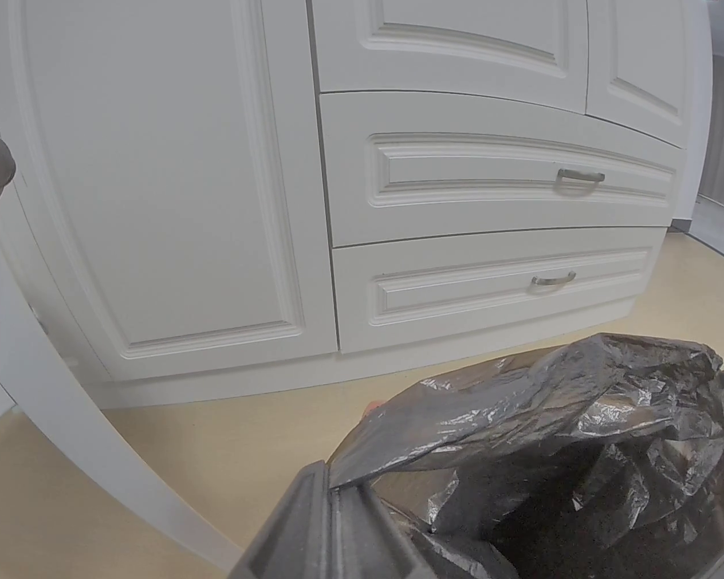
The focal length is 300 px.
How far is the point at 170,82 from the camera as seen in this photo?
23.8cm

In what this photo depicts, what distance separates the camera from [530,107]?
0.337 meters

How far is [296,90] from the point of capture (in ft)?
0.914

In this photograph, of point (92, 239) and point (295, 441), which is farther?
point (295, 441)

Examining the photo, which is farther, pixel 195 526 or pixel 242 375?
pixel 242 375

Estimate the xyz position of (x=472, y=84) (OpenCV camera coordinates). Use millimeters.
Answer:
(138, -248, 315)

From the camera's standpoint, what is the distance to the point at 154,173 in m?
0.278

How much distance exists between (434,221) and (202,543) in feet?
1.391

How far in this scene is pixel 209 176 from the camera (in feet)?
0.979

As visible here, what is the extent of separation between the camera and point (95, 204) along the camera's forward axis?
10.57 inches

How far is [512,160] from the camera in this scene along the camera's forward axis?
371mm

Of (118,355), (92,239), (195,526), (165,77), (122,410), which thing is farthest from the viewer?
(122,410)

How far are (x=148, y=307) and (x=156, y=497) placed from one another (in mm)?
311

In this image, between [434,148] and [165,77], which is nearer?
[165,77]

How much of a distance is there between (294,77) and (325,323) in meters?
0.321

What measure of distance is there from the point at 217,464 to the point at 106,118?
1.590 feet

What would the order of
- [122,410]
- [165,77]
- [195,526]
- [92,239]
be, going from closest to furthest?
[195,526] < [165,77] < [92,239] < [122,410]

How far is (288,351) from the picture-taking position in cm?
44.5

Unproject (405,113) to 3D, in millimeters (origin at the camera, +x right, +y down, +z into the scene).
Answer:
(53, -201, 315)

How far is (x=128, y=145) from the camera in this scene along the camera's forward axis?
0.254 m

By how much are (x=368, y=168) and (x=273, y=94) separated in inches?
5.26

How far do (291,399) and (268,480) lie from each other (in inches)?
6.04

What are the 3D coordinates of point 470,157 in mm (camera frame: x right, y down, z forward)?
(140, -169, 358)
